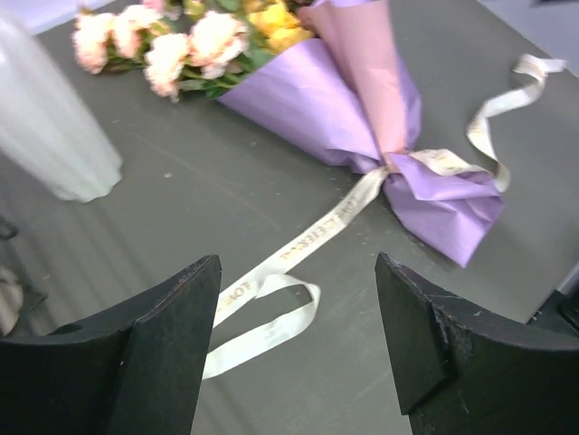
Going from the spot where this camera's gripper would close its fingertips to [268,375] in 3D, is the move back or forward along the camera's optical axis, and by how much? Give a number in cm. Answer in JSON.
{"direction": "forward", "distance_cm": 20.8}

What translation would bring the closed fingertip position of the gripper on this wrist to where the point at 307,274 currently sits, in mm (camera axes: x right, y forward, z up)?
(14, 249, -44)

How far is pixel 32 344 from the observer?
4.6 centimetres

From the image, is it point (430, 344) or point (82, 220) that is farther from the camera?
point (82, 220)

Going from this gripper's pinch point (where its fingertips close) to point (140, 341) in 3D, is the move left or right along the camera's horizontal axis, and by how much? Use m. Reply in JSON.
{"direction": "left", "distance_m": 0.035}

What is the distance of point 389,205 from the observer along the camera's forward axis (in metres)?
0.438

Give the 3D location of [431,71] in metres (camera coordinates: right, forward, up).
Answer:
(0.206, 0.525, 0.219)

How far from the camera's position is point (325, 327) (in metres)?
0.379

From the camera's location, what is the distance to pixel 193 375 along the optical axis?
11.3 centimetres

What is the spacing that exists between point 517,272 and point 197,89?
45.0 cm

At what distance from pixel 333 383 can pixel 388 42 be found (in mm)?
327

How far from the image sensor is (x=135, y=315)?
0.084 m

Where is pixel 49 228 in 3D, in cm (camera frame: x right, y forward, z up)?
(-27.6, 39.4, -1.2)

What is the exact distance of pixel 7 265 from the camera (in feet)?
1.233

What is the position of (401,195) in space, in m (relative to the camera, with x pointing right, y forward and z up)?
(0.117, 0.388, 0.025)

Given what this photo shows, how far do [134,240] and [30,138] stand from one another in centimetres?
14.4

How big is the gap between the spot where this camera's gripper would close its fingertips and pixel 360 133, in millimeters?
255

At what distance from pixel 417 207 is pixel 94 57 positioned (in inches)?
17.45

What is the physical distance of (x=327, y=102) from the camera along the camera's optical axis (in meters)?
0.357

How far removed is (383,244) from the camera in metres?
0.419

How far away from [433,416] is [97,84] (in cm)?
53.8

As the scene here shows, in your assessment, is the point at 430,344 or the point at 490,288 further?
the point at 490,288

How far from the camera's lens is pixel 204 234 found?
0.406 m

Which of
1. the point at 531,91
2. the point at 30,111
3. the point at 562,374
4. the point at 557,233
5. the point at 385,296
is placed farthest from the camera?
the point at 531,91

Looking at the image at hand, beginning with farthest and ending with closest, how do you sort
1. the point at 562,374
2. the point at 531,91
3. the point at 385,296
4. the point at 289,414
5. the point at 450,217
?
the point at 531,91 > the point at 450,217 > the point at 289,414 > the point at 385,296 > the point at 562,374

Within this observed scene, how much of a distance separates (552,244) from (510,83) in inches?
9.92

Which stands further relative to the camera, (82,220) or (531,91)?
(531,91)
